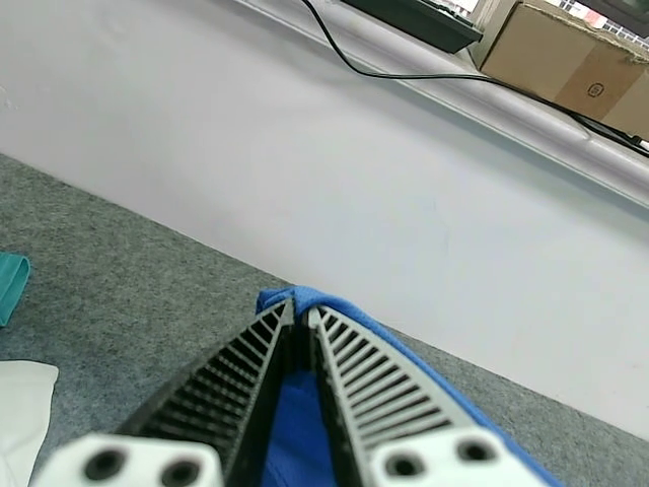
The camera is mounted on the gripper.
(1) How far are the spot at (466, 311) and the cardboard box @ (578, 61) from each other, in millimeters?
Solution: My estimate is 277 mm.
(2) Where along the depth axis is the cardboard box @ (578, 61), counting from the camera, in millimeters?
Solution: The cardboard box @ (578, 61) sits about 373 mm away.
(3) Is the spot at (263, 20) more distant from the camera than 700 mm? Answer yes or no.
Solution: no
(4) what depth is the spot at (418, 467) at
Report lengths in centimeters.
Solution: Depth: 7.3 cm.
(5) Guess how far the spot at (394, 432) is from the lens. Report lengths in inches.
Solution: 3.2 in or so.
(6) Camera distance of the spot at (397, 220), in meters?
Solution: Estimated at 0.483 m.
